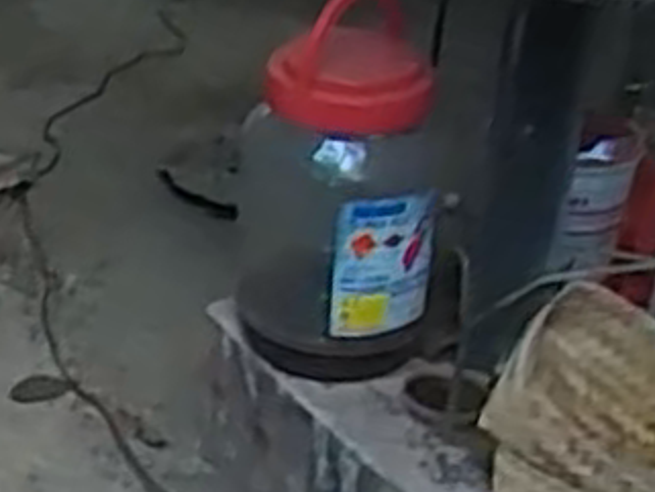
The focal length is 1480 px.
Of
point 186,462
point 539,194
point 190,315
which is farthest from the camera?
point 190,315

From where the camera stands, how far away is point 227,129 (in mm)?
2830

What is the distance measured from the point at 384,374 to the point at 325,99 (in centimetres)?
36.1

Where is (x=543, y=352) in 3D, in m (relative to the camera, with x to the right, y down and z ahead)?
(0.229, 0.113, 1.610)

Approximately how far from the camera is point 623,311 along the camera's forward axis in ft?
5.225

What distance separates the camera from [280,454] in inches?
67.85

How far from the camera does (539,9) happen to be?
1.506 m

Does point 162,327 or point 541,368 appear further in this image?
point 162,327

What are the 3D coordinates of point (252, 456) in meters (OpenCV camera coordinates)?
(-0.091, 0.252, 1.771)

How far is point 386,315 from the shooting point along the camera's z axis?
5.350ft

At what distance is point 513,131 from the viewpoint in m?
1.568

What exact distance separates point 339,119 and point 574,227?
0.420m

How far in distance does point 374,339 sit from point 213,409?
0.933 feet

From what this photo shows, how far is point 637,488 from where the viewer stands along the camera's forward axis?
1.383 metres

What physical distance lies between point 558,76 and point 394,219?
0.222 m

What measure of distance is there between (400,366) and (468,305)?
4.96 inches

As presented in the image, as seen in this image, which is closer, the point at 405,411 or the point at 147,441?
the point at 405,411

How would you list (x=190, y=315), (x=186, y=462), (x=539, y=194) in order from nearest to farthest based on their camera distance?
(x=539, y=194) < (x=186, y=462) < (x=190, y=315)

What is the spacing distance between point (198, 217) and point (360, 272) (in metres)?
0.897

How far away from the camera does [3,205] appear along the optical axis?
8.342 feet

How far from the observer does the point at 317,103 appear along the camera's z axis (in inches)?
60.00

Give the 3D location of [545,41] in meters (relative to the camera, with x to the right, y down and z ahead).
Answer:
(0.220, -0.207, 1.520)

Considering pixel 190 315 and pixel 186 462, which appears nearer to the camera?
pixel 186 462
